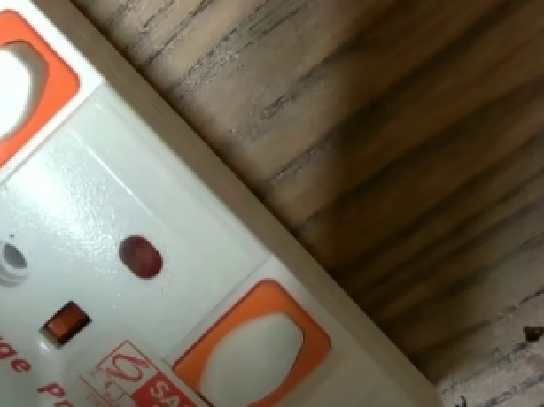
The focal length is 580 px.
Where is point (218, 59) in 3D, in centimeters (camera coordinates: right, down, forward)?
(-0.9, -2.4, 9.9)

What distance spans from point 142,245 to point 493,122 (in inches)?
2.34

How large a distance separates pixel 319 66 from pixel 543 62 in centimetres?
3.3

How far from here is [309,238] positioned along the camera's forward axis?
0.11 m

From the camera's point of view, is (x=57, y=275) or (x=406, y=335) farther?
(x=406, y=335)

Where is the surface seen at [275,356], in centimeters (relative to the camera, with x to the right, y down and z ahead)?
(0.0, 2.3, 8.8)

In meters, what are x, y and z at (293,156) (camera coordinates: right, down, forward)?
(0.003, -0.008, 0.103)

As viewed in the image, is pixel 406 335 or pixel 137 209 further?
pixel 406 335

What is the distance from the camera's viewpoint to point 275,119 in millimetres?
101

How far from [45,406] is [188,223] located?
0.04 meters

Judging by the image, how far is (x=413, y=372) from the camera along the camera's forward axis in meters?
0.11

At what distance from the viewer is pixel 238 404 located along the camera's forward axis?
0.289 feet

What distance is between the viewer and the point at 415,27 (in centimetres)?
9.6

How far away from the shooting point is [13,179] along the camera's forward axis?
0.265 ft

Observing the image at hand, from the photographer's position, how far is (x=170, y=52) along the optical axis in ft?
0.32

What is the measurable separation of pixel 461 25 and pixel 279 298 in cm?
5.1

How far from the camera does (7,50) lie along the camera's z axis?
0.258 feet

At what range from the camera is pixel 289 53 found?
9.8 cm
